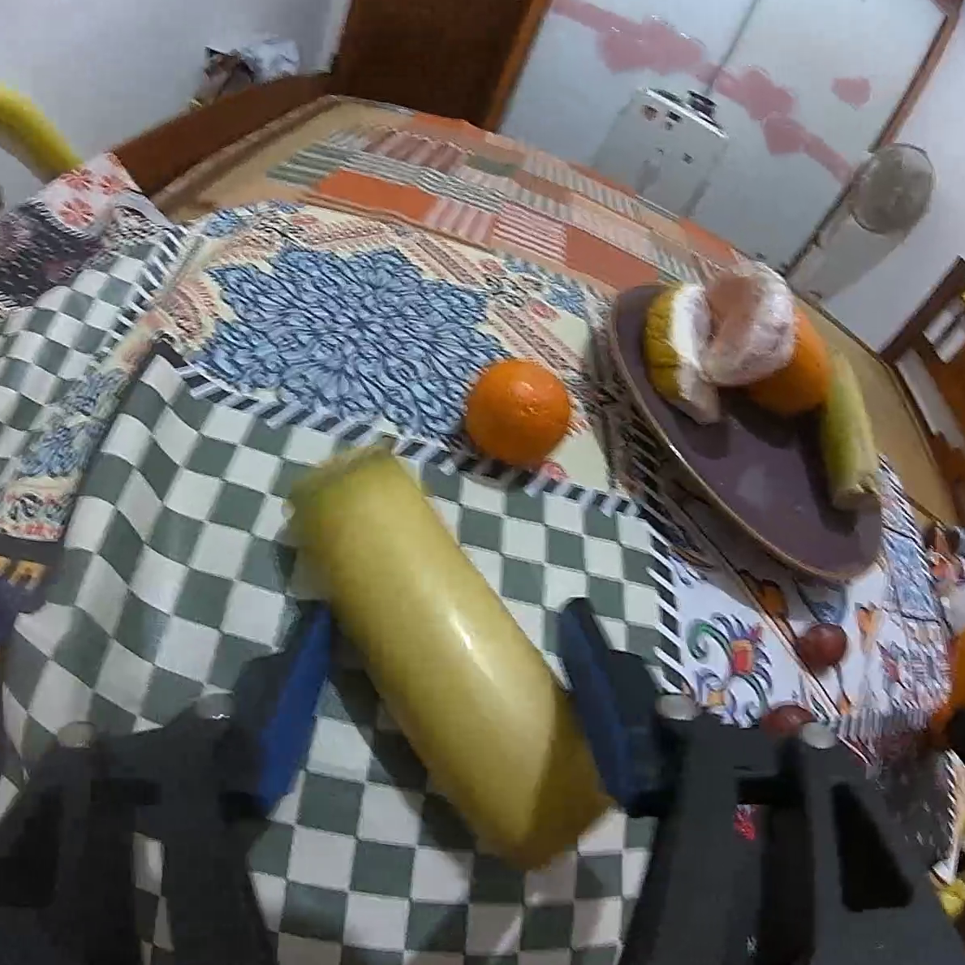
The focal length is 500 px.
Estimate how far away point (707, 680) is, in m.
0.15
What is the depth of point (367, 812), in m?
0.10
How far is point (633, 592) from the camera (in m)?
0.16
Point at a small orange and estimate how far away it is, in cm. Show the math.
Position in the image: (519, 408)
Opposite edges: (480, 456), (552, 372)
Size in pixels = √((552 − 480)² + (456 − 372)²) = 111 px
Physical size ≈ 3.8 cm
Depth = focal length × physical size / size in pixels = 500 × 3.8 / 111 = 17.1 cm
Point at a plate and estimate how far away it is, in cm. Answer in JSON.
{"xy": [764, 481], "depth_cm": 20.8}
